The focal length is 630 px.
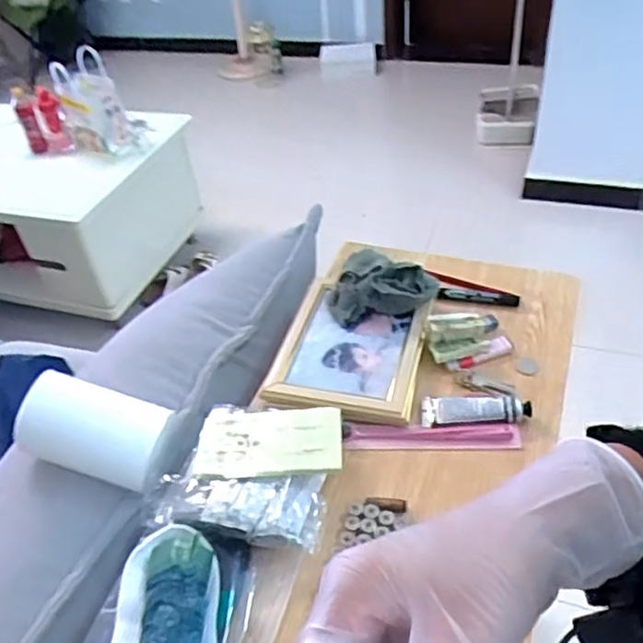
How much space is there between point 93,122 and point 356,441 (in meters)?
1.65

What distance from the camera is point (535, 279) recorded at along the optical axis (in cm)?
81.5

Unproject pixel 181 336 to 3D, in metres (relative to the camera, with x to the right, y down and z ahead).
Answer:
(-0.170, 0.018, 0.765)

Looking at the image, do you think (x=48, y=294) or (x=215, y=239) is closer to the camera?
(x=48, y=294)

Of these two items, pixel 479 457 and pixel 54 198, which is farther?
pixel 54 198

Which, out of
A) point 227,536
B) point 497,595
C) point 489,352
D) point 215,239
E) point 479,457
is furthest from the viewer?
point 215,239

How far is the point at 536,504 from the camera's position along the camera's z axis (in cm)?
24.1

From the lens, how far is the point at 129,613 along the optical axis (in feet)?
1.65

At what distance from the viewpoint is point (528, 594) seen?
216 mm

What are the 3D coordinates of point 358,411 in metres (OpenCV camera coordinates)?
(0.039, 0.094, 0.656)

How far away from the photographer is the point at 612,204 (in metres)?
2.42

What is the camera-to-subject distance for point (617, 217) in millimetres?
2386

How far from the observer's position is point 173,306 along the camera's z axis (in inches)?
32.65

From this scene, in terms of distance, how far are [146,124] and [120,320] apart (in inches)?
26.48

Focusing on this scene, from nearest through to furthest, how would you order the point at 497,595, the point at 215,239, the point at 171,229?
1. the point at 497,595
2. the point at 171,229
3. the point at 215,239

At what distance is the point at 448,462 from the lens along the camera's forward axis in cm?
62.2

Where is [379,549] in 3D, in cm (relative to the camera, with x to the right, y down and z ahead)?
(2.0, 8.1, 22.4)

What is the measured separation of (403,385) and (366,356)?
0.190ft

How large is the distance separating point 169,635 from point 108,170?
1714mm

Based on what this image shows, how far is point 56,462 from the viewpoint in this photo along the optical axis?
2.047 ft

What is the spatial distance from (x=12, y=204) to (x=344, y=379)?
164.0 centimetres

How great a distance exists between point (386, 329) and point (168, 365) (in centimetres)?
25.8

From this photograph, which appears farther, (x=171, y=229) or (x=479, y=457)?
(x=171, y=229)
